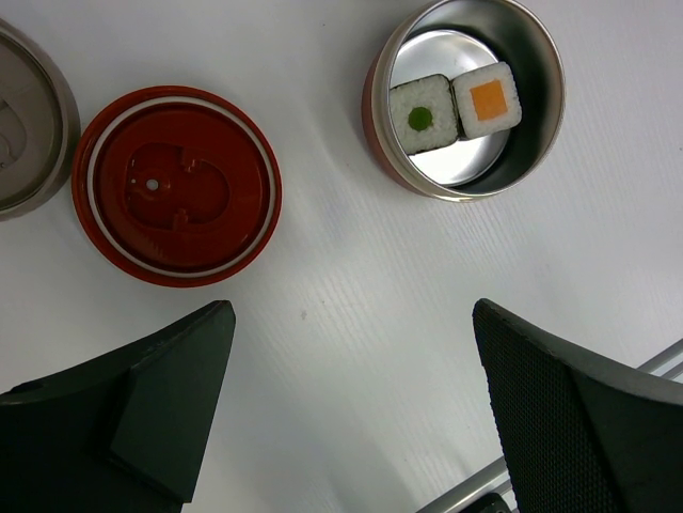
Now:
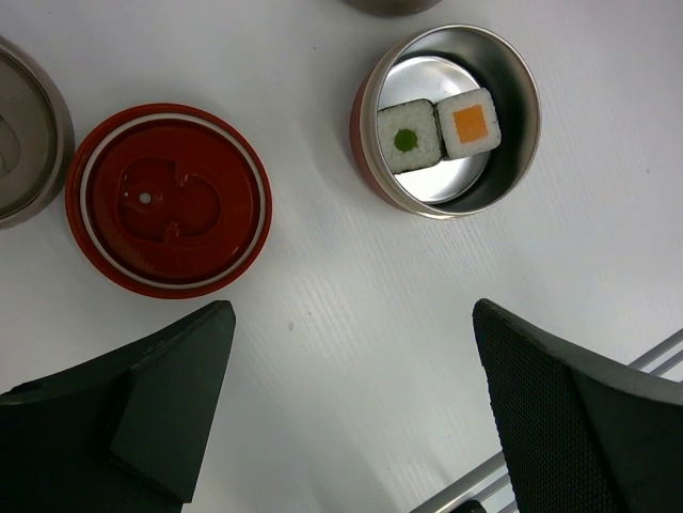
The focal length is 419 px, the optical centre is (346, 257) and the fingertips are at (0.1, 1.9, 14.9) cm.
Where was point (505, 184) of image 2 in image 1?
[526, 163]
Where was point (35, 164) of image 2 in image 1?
[41, 151]
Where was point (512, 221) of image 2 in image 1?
[534, 204]
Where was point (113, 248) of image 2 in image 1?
[122, 236]
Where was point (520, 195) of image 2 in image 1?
[542, 176]
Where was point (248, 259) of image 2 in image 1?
[258, 246]
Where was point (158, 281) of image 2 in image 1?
[168, 270]
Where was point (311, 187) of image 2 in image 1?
[322, 171]
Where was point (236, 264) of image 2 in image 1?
[247, 251]
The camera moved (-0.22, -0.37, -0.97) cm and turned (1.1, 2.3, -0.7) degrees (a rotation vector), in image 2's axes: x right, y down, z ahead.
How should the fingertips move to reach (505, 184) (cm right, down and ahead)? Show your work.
Match in image 1: (526, 163)
Lens distortion: small
With the camera's turn undone = (526, 163) rotated by (-1.1, -2.3, 0.7) degrees = (507, 175)
Shift in y = 175 - 184 = -9 px, too small to triangulate
Depth by eye ≈ 27.1 cm
Right of the camera = (x - centre x) * depth / focal length = (505 - 346) * 27.1 / 419 = 10.3 cm
Down from the camera = (y - centre y) * depth / focal length = (184 - 257) * 27.1 / 419 = -4.7 cm
From the fingertips = (right, down, depth) - fingertips = (10.3, -4.7, 27.1) - (0.1, 1.9, 14.9) = (10.2, -6.6, 12.2) cm
Would closing now pinch that exact spot? no
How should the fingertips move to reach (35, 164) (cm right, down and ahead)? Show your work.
Match in image 1: (41, 151)
Lens distortion: small
With the camera's turn undone = (41, 151) rotated by (-1.1, -2.3, 0.7) degrees = (17, 152)
Shift in x = 17 - 35 = -18 px
Pixels from centre = 17 - 346 = -329 px
Depth = (focal length * move right - pixels from centre * move ahead) / shift = (419 * (-0.22) - (-329) * (-0.97)) / (-18) = (-92.18 - 319.13) / (-18) = -411.31 / (-18) = 22.9 cm
Right of the camera ≈ -17.3 cm
Down from the camera ≈ -5.1 cm
From the fingertips = (right, down, depth) - fingertips = (-17.3, -5.1, 22.9) - (0.1, 1.9, 14.9) = (-17.4, -7.0, 8.0) cm
Would closing now pinch that exact spot? no
